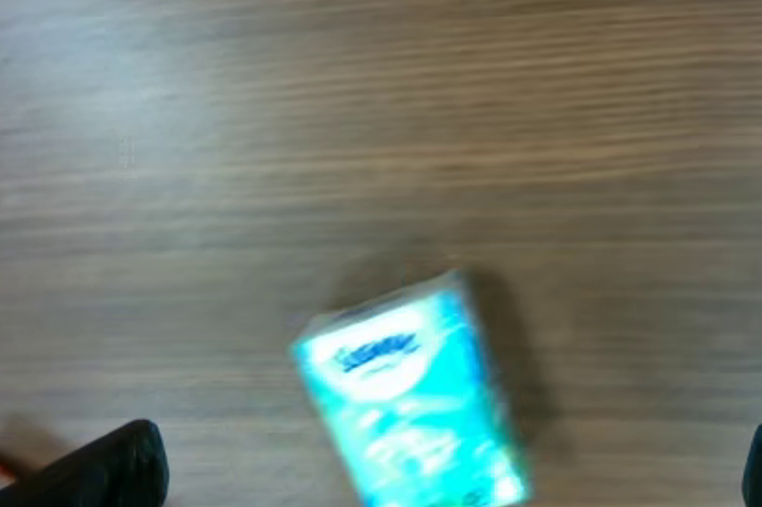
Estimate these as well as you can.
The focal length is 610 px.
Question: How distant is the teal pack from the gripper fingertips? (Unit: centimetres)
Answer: 8.6

